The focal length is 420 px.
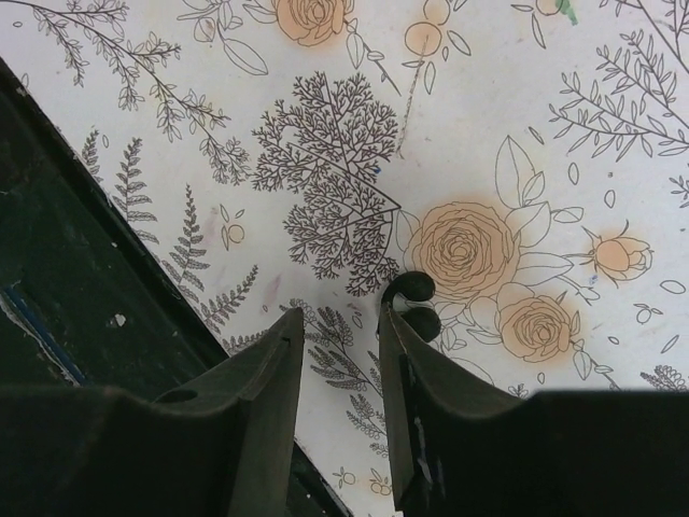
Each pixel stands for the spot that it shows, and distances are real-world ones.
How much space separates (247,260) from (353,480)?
0.110 metres

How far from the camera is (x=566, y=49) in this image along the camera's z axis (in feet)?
0.462

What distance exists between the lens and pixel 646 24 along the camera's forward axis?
136 millimetres

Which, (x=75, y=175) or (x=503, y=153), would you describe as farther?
(x=75, y=175)

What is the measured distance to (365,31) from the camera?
0.150 metres

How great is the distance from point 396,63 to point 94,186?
0.455 ft

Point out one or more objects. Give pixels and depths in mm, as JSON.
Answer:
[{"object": "black strip", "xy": [417, 287], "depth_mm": 161}]

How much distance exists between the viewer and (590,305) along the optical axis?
0.157 m

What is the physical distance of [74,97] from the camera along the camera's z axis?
17.5cm

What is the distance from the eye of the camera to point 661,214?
14.6cm

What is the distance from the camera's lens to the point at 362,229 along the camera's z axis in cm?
16.5

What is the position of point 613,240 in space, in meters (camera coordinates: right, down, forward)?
(0.096, -0.008, 0.151)

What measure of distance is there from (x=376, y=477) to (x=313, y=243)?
10.8 cm

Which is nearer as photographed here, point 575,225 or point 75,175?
point 575,225

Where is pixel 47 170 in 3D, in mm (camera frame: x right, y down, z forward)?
(-133, -41, 187)

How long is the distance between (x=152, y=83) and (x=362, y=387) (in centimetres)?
15.1

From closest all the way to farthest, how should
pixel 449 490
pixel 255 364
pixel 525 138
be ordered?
1. pixel 449 490
2. pixel 255 364
3. pixel 525 138

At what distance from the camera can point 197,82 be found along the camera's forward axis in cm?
16.5
